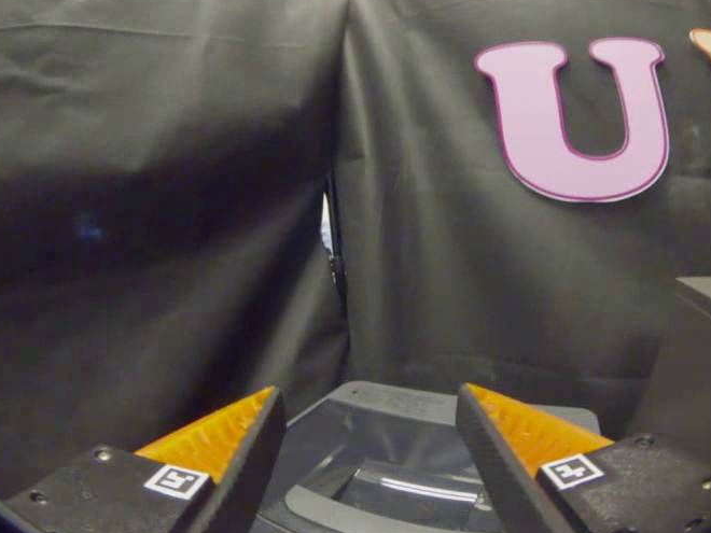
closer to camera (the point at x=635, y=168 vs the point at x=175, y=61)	the point at x=635, y=168
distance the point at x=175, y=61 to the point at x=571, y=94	17.7 inches
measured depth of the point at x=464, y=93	12.2 inches
